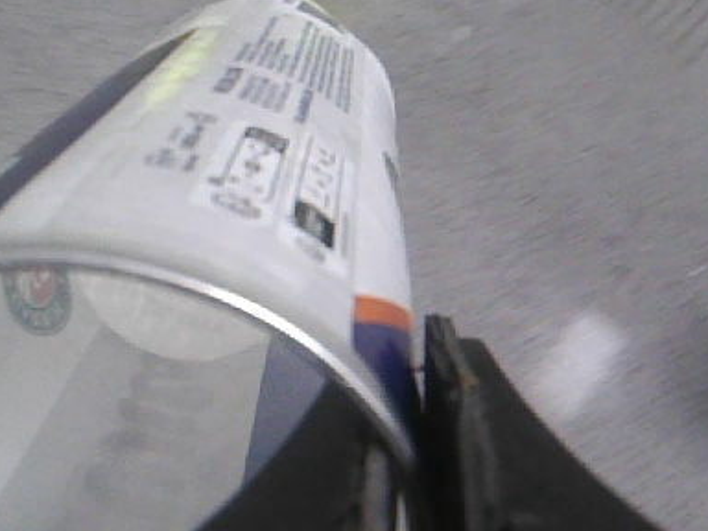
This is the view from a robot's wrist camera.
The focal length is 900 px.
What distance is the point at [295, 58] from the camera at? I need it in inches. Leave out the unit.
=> 6.7
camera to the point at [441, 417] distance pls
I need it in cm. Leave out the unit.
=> 10.1
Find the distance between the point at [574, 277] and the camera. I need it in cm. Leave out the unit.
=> 44.5
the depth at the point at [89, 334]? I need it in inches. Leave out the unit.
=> 6.6
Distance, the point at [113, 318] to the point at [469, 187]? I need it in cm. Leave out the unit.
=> 29.9
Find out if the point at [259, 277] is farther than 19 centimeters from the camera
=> No
